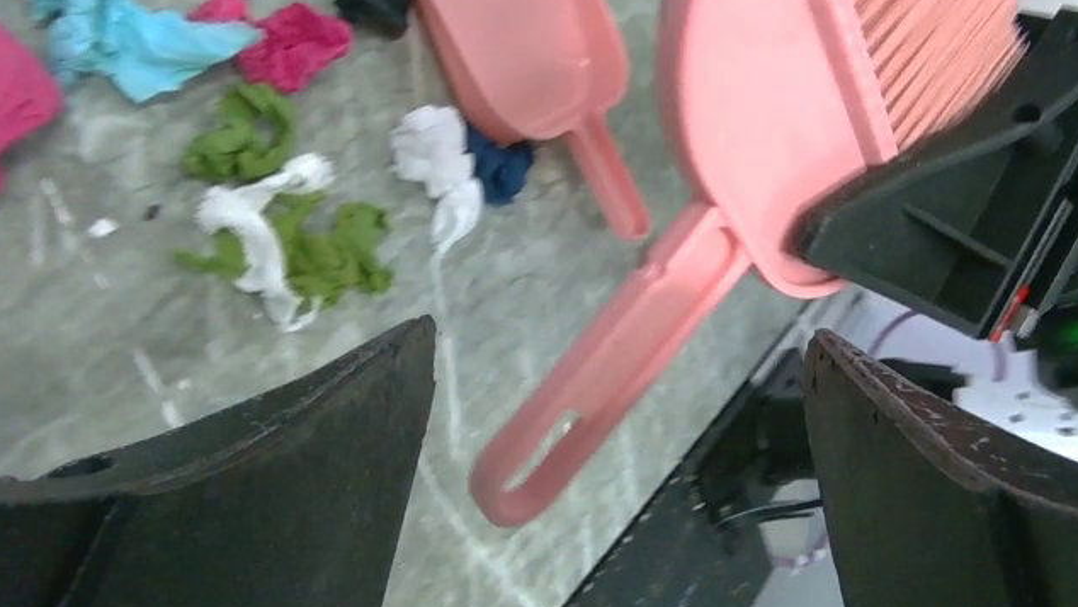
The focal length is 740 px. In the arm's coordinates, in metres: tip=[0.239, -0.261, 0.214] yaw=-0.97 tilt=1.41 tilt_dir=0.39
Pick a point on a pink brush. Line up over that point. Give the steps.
Pink brush: pixel (842, 39)
Where the gripper would land: (594, 344)
Offset right in the picture ≈ 0.015 m
Offset up in the picture ≈ 0.062 m
Picture right, in the arm's axes = (cos(yaw), sin(yaw)) = (cos(-0.97), sin(-0.97)) = (0.565, -0.825)
Picture up, in the arm's axes = (-sin(yaw), cos(yaw)) = (0.825, 0.565)
Move = offset right × picture right + offset up × picture up = 0.015 × (0.565, -0.825) + 0.062 × (0.825, 0.565) = (0.060, 0.023) m
Goal = tip + move = (0.239, -0.261) + (0.060, 0.023) = (0.299, -0.238) m
Distance to move = √(0.060² + 0.023²) = 0.064 m
Lined up before moving (within 0.02 m)? 0.064 ≥ 0.02, so no
